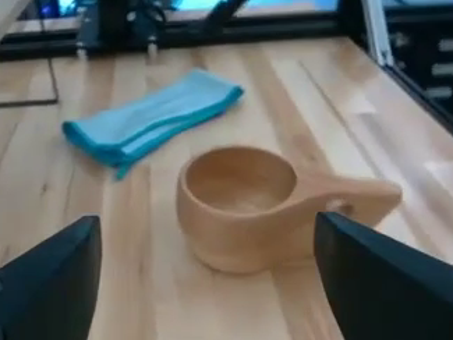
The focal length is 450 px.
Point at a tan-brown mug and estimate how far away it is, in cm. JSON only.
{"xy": [252, 198], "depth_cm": 37.9}
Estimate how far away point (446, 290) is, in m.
0.066
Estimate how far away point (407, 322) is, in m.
0.071
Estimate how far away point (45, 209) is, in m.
0.417
